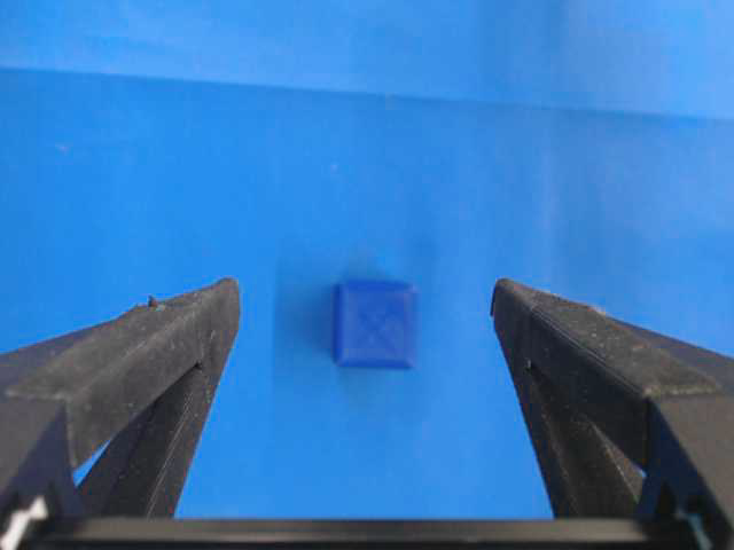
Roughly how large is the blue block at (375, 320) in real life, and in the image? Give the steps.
Physical size ≈ 4.0 cm
Endpoints: (375, 279), (375, 367)
Size in the image = 367 - 279 = 88 px
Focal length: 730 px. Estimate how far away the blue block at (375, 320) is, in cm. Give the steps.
Depth = focal length * physical size / size in the image = 730 * 4.0 / 88 = 33.2 cm
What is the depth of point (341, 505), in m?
0.362
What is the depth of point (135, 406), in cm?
11.3
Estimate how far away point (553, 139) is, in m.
0.375
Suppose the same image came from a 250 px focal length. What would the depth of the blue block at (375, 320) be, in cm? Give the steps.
Depth = focal length * physical size / size in the image = 250 * 4.0 / 88 = 11.4 cm
